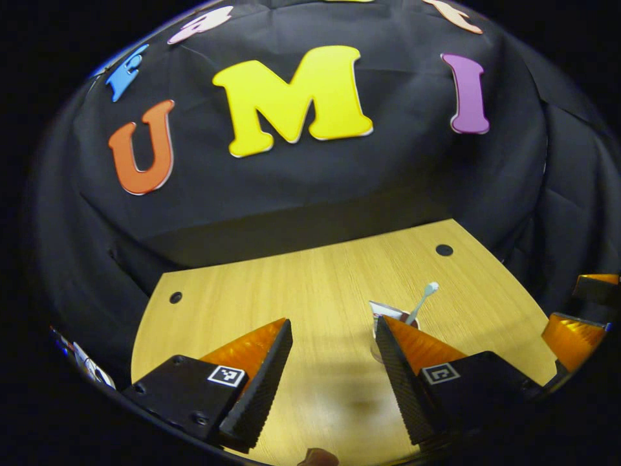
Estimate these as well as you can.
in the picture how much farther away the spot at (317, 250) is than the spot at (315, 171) 12.1 centimeters
